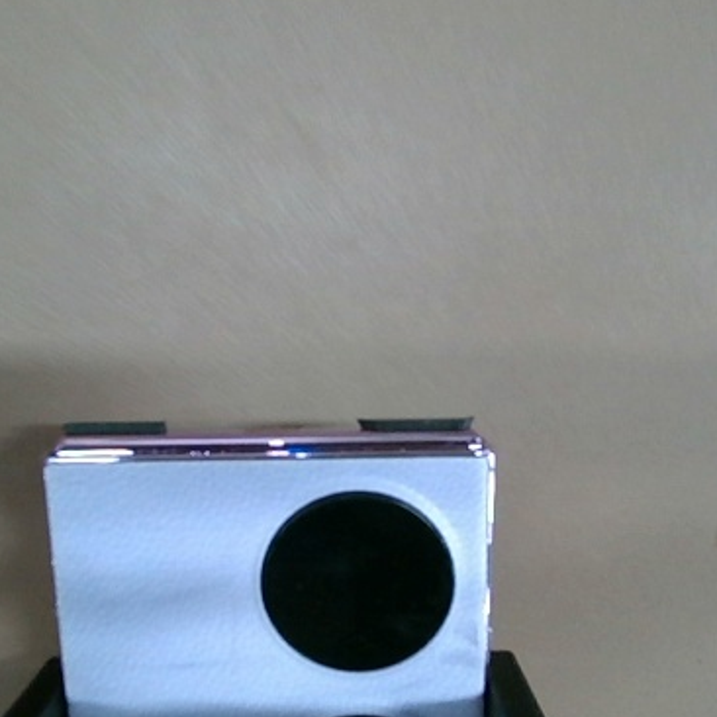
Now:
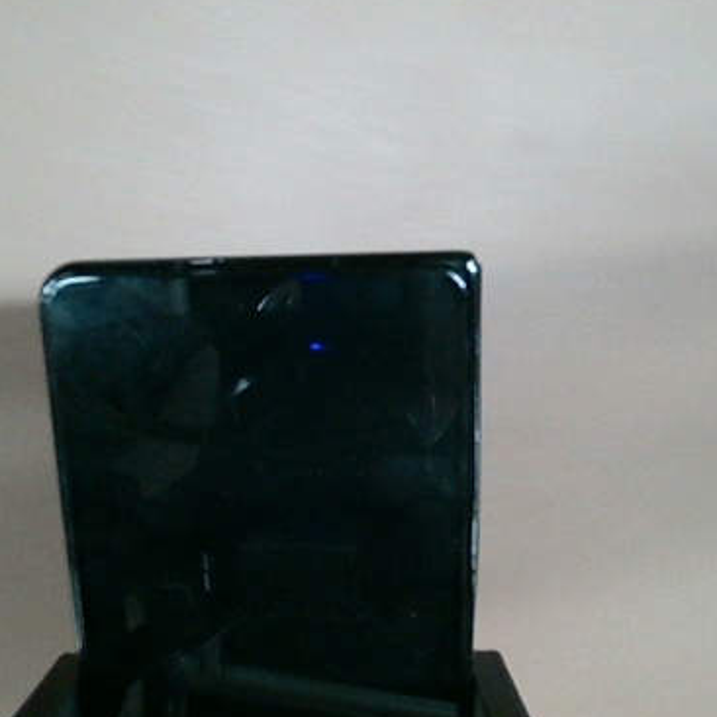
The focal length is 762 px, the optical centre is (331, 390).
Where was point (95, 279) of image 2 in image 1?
moved
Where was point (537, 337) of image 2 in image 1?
[382, 136]
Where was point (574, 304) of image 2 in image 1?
[439, 97]
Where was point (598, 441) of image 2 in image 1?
[466, 314]
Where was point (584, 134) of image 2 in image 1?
out of view
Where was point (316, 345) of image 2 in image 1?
moved
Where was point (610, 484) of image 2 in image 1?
[481, 383]
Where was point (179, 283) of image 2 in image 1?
moved
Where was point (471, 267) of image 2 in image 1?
moved
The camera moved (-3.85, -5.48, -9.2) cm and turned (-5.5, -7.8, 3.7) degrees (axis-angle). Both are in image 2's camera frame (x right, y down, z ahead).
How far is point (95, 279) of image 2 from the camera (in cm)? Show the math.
Same point in image 1: it moved, so can't triangulate
Depth by eye: about 11.3 cm
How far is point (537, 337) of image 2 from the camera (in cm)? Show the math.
Same point in image 1: (382, 136)
Lens distortion: small
Corrected for the turn = (382, 136) rotated by (5.5, 7.8, -3.7) degrees = (472, 40)
Parallax in y = 40 - 337 = -297 px
Pixels from centre = 40 - 390 = -350 px
Depth = (focal length * move down - pixels from centre * move ahead) / parallax = (762 * (-5.48) - (-350) * (-9.2)) / (-297) = (-4175.76 - 3220) / (-297) = -7395.76 / (-297) = 24.9 cm
